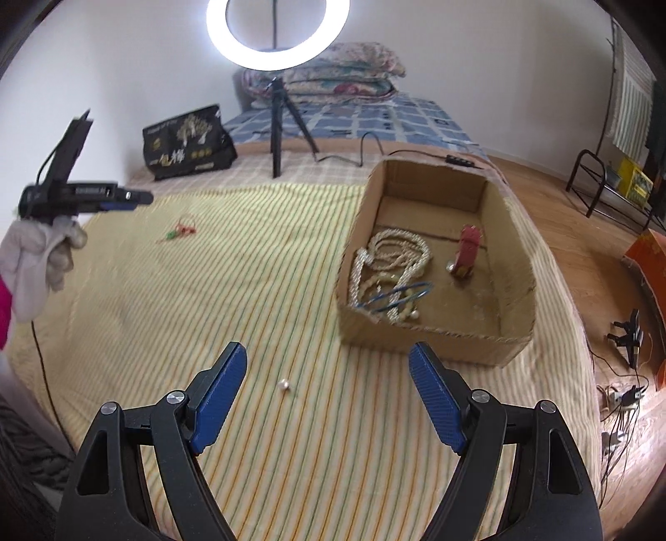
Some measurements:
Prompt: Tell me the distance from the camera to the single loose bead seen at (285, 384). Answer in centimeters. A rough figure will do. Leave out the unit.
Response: 20

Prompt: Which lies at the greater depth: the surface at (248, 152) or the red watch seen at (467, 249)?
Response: surface at (248, 152)

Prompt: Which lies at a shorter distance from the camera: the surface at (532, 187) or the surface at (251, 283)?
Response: surface at (251, 283)

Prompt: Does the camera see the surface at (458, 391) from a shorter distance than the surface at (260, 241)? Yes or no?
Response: Yes.

